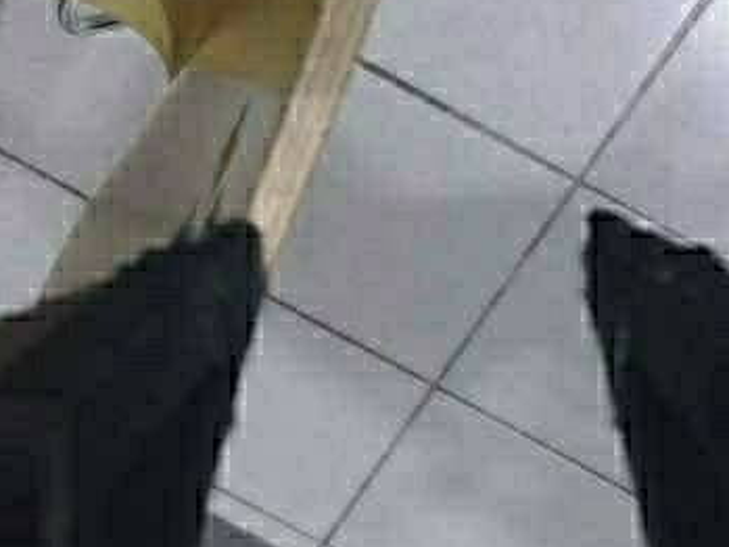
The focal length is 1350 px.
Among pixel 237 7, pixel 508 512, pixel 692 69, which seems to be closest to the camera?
pixel 237 7

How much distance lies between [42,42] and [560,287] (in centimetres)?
48.7

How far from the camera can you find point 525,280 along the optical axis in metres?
1.174

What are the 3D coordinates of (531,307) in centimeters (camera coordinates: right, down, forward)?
(14.6, 3.0, 118.8)

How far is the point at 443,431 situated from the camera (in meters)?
1.301

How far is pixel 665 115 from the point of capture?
104.7 cm

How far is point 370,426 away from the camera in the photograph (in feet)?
4.354

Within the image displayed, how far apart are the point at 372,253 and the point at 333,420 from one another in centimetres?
21.0

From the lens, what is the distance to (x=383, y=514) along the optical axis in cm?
139.2

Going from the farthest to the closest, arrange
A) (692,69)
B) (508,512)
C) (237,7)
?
1. (508,512)
2. (692,69)
3. (237,7)

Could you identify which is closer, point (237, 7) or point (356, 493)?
point (237, 7)

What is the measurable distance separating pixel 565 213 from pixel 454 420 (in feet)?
0.862

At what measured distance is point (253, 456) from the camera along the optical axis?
4.581 feet

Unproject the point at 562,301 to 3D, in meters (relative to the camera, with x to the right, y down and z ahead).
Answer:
(0.172, 0.025, 1.176)

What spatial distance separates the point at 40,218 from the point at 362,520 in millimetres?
441

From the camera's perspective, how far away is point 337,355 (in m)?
1.285

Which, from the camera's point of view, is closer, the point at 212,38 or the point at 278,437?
the point at 212,38

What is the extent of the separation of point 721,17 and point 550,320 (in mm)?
325

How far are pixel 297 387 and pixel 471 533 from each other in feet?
0.758

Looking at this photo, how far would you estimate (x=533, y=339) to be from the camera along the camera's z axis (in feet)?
3.960

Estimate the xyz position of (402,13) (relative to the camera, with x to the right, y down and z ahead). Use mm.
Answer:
(29, -204, 1059)

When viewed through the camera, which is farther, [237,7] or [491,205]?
[491,205]

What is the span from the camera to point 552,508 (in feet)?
4.322
